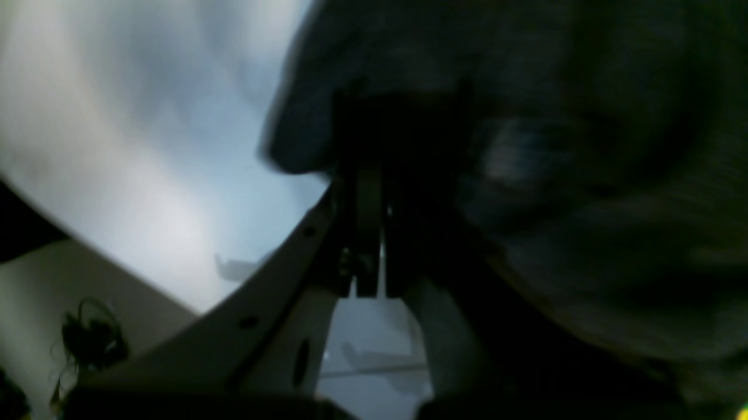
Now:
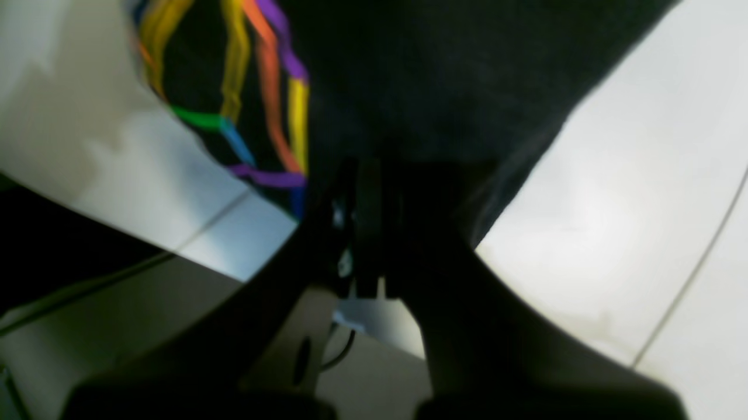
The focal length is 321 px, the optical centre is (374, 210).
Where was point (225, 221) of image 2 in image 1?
[357, 385]
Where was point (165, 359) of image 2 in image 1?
on the gripper
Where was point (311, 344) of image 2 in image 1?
on the gripper
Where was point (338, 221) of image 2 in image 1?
on the gripper
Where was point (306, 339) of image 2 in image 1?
on the gripper
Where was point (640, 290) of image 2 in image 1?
out of view
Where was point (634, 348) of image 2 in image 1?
out of view
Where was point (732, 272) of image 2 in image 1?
out of view
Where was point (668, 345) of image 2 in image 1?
out of view
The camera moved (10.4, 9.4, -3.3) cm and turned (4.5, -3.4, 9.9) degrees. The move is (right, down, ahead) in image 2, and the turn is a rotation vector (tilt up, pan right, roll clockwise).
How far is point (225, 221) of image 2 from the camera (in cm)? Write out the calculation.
In image 1: (357, 385)
Lens distortion: small
Corrected for the turn = (357, 385) rotated by (-4.5, 3.4, -9.9) degrees = (410, 418)
Parallax in y = 418 - 221 = 197 px
Pixels from centre = 418 - 210 = 208 px
Depth = (focal length × move down - pixels from centre × move ahead) / parallax = (321 × 9.4 - 208 × (-3.3)) / 197 = (3017.4 - (-686.4)) / 197 = 3703.8 / 197 = 18.8 cm
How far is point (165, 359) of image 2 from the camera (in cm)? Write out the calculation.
In image 1: it moves with the camera, so can't triangulate
Depth by eye ≈ 4.9 cm
